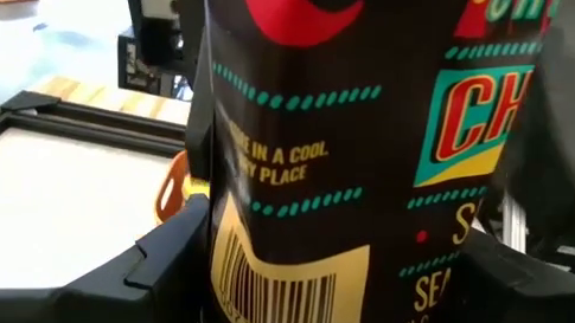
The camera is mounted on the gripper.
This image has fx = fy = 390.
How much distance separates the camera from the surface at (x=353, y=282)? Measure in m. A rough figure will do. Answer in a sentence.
In camera coordinates, the surface at (x=353, y=282) has a depth of 0.06 m.
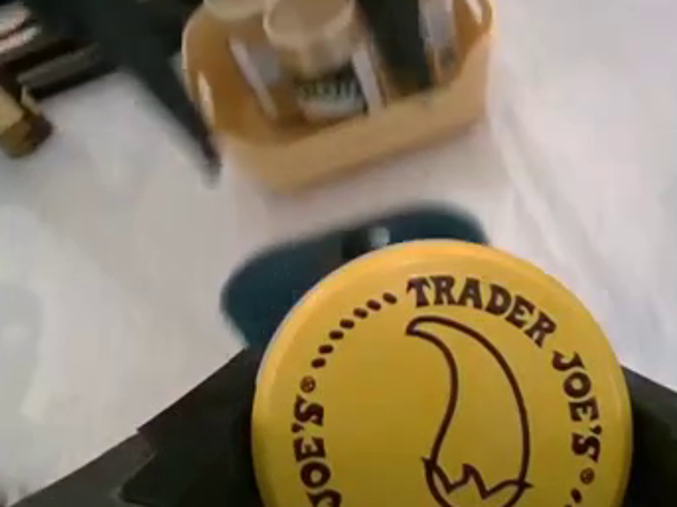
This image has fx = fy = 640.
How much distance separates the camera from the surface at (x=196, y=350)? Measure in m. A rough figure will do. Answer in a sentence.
In camera coordinates, the surface at (x=196, y=350) has a depth of 0.44 m.
